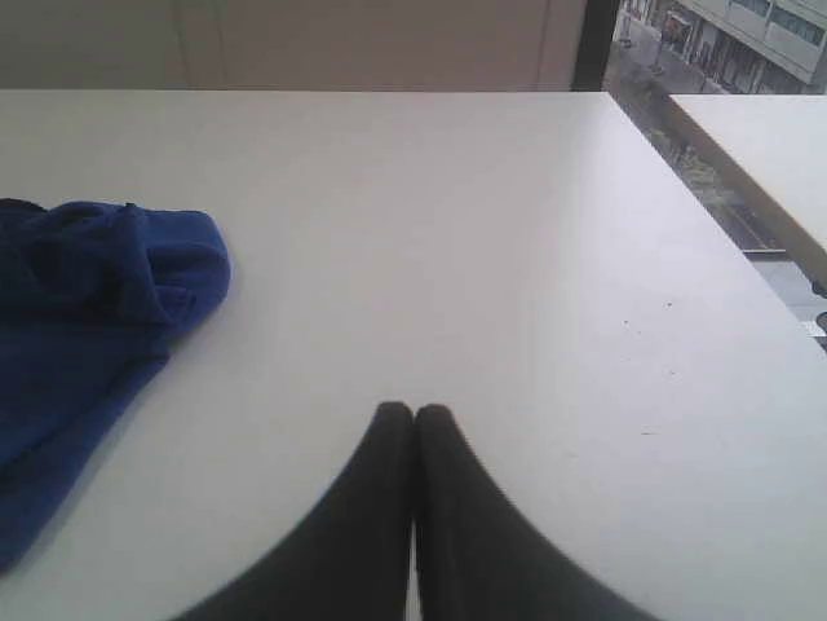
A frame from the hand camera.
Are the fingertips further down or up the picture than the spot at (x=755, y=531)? In the picture, the fingertips appear further up.
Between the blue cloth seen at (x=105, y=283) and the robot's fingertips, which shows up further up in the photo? The blue cloth seen at (x=105, y=283) is further up in the photo.
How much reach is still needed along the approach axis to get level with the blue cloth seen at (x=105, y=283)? About 23.8 centimeters, forward only.
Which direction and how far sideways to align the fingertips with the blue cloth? Roughly 16.9 centimeters left for the blue cloth.
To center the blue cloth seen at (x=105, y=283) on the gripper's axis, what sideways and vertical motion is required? Move the gripper 16.9 centimeters left and 5.4 centimeters down.
